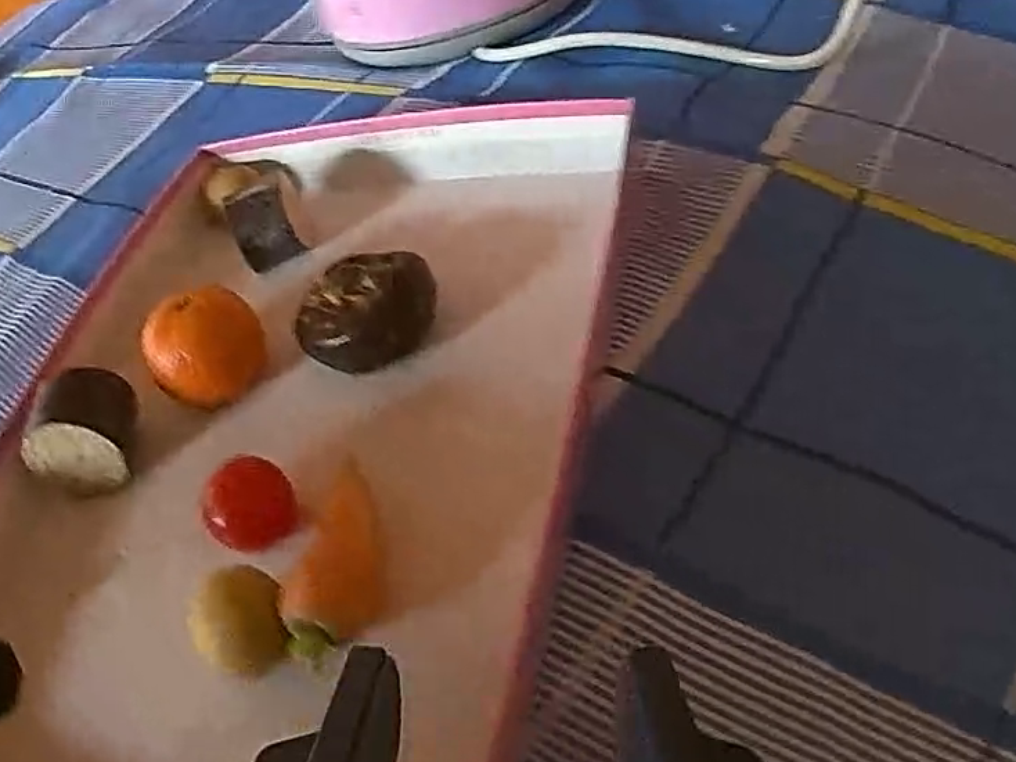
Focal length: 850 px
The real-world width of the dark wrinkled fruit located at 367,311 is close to 4.2 cm.
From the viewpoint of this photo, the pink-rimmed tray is 19.9 cm away.
